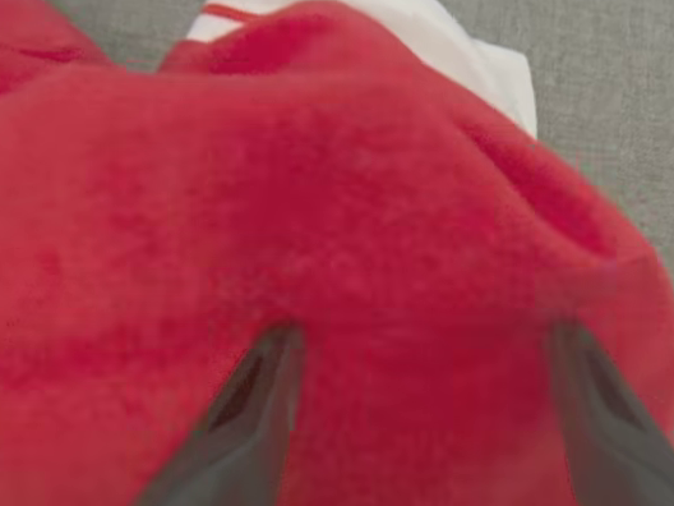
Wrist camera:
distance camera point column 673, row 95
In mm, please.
Roughly 170 millimetres from the viewpoint.
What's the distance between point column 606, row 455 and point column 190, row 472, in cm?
5.2 centimetres or so.
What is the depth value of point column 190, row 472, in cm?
About 7.8 centimetres from the camera.
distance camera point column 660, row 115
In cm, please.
16.8 centimetres from the camera.
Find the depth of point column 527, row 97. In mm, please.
The camera is 166 millimetres from point column 527, row 97.
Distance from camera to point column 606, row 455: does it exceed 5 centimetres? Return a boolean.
True
